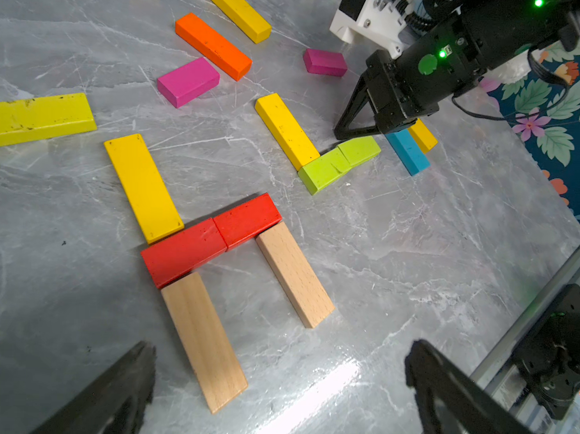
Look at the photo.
To reach the magenta block at <186, 81>, the hand has to go left.
The plain wooden bar at <203, 340> is located 12.4 cm from the end effector's fingertips.
In the plane normal to the approach direction, the tool must move to align with the lemon bar at <18, 121> by 21.0 cm left and 5.1 cm up.
For the fingertips to be even with the long yellow bar at <285, 130>, the arm must advance 23.7 cm.
From the fingertips, the nearer of the orange bar at <213, 45> and the lime block at <360, 148> is the lime block.
The camera is separated from the magenta block at <186, 81> by 27.2 cm.
